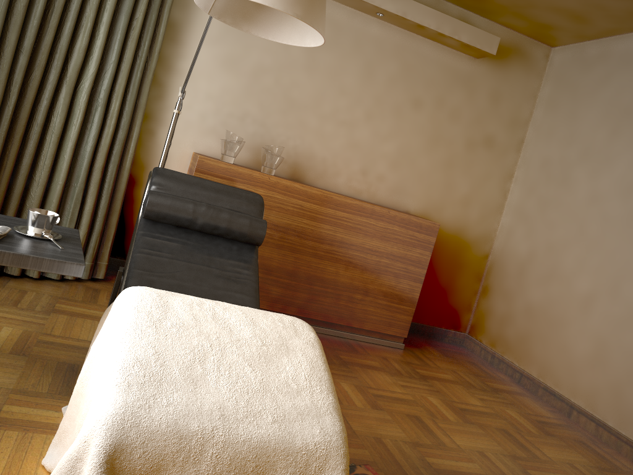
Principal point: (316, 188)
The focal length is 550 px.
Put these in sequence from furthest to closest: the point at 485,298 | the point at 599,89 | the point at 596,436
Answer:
the point at 485,298, the point at 599,89, the point at 596,436

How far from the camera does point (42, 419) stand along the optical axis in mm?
1710

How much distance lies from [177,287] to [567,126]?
10.1 ft

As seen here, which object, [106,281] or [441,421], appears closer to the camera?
[441,421]

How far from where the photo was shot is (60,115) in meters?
2.85

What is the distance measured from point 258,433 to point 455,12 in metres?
3.56

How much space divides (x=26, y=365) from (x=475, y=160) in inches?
131

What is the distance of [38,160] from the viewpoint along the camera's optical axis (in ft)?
9.39

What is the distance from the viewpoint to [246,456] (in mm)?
1228

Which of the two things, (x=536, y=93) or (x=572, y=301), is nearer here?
(x=572, y=301)

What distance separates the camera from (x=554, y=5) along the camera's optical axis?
3553 mm

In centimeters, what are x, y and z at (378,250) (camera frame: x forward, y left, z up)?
(359, -40, -41)

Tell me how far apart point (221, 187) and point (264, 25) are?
3.14 ft

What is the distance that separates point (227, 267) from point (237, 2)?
113 cm

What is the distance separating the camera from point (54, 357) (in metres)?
2.15

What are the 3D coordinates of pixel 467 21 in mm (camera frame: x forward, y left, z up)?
(4089, -1127, 1250)

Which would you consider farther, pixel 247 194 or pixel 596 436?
pixel 596 436

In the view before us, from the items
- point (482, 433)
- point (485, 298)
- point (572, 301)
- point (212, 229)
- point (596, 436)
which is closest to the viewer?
point (212, 229)

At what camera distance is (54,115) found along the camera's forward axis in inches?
112

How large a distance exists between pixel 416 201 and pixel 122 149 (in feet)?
6.99

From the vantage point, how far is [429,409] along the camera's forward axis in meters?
2.76

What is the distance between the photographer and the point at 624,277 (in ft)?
10.5

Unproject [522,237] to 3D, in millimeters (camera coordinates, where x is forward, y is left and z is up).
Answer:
(4086, -1543, -365)
